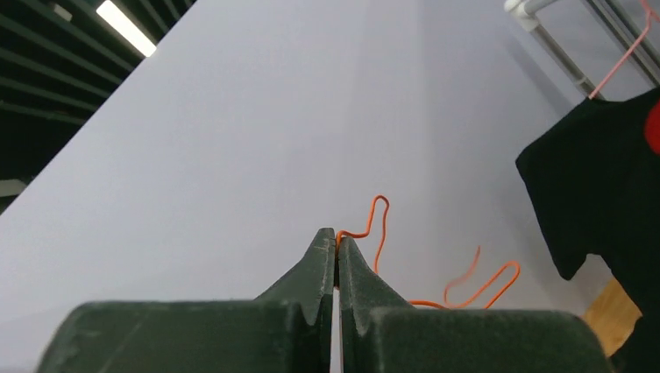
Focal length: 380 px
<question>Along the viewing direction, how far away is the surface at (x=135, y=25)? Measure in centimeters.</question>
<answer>267.8 cm</answer>
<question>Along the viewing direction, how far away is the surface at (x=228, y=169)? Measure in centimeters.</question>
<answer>62.1 cm</answer>
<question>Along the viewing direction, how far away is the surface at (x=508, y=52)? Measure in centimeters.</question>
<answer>69.5 cm</answer>
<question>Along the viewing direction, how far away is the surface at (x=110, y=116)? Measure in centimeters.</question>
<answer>58.1 cm</answer>
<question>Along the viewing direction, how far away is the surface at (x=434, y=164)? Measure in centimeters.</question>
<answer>68.4 cm</answer>
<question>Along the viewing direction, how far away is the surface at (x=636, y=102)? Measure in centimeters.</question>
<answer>47.9 cm</answer>
